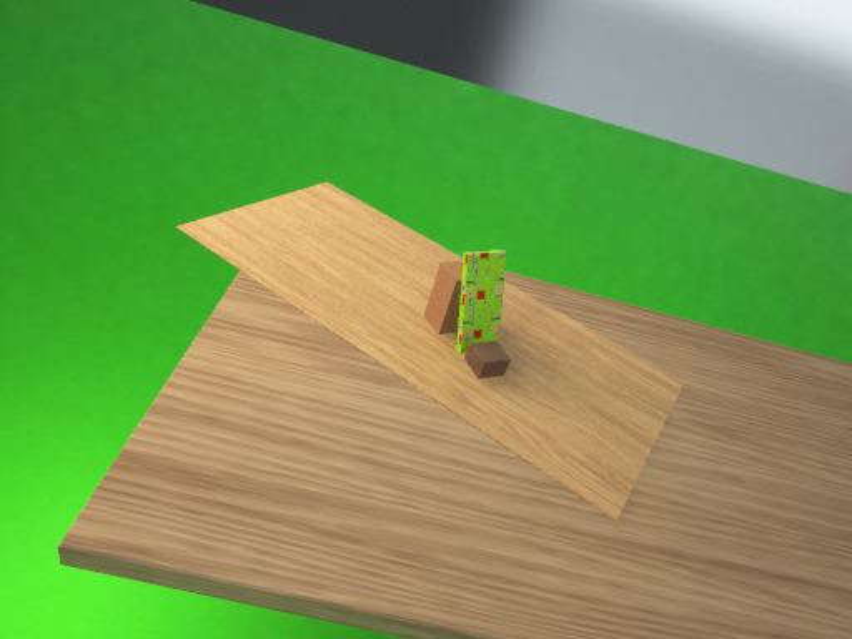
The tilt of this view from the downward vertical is 56°.
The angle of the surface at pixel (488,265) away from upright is 22°.
